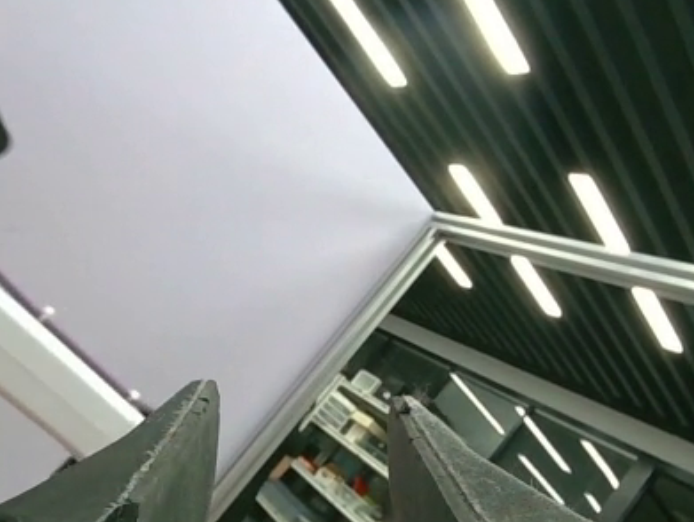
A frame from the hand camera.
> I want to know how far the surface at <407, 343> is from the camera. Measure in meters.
5.583 m.
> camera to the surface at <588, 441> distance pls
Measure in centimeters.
449.5 cm.
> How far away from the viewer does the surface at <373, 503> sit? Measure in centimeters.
452.2 cm.
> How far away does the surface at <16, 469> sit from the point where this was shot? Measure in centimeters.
80.1 cm.
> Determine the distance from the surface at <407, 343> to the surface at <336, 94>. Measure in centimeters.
475.3 cm.
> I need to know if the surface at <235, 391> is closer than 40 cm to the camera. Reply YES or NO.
NO.
